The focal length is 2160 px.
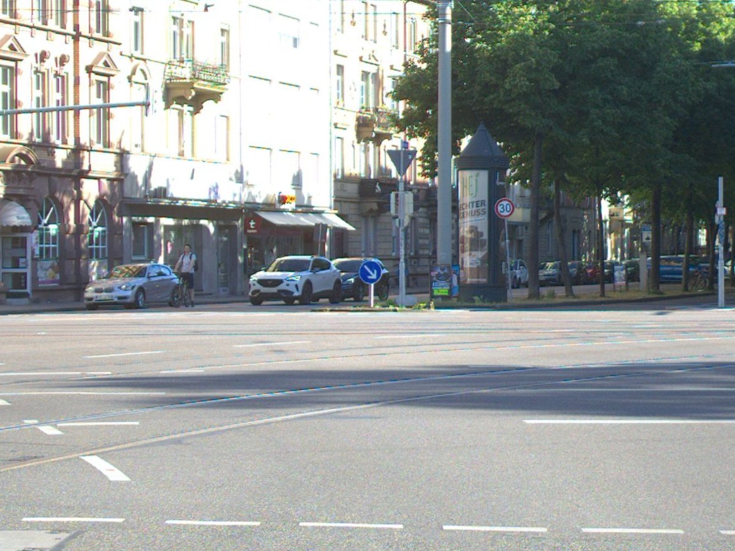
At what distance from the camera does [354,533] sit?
1083 centimetres

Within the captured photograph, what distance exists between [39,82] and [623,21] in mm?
18971

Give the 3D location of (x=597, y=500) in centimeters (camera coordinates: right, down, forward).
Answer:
(129, 126, 1207)

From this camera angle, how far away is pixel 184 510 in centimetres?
1144

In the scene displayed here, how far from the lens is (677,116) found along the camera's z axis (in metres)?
76.0

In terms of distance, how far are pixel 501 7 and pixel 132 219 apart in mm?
16229

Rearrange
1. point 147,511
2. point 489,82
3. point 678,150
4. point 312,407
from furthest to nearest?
point 678,150
point 489,82
point 312,407
point 147,511

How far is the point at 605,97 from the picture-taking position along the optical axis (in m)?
68.6

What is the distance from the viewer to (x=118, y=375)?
2286 centimetres

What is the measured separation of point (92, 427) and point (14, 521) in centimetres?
533

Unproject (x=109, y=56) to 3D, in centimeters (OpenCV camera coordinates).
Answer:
(-885, -747, 7461)

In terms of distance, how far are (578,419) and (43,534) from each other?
741cm

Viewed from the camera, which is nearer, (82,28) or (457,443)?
(457,443)

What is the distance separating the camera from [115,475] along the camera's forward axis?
13.1 metres

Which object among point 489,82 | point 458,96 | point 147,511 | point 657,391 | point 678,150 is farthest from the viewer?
point 678,150

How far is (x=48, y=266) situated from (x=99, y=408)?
5254 centimetres

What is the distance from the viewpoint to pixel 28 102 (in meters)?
69.8

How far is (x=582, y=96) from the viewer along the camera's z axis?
71.4 metres

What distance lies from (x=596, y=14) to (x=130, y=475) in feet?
190

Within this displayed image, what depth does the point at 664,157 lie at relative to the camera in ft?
244

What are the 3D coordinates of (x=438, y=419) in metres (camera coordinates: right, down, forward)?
(0.56, 1.14, 17.10)

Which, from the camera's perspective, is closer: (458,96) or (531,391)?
(531,391)

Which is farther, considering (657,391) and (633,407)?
(657,391)
